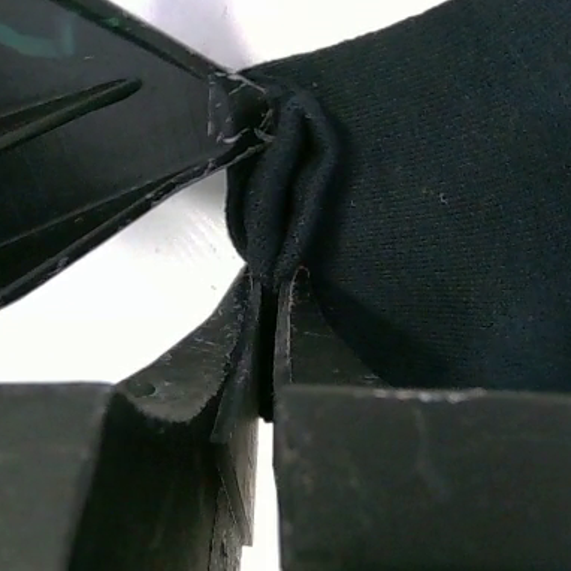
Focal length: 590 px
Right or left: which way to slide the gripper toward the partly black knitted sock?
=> right
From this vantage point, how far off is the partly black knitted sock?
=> 11.4cm
